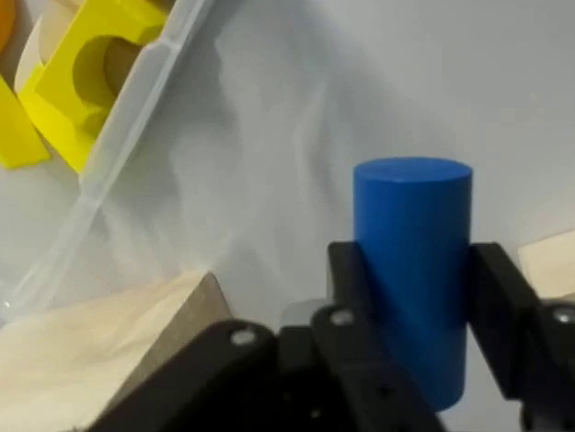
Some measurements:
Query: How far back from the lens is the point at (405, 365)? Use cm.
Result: 17.0 cm.
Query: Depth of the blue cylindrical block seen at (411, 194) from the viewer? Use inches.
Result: 6.4 in.
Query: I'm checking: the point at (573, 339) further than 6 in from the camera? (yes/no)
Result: No.
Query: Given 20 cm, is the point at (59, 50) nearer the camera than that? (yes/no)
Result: No.
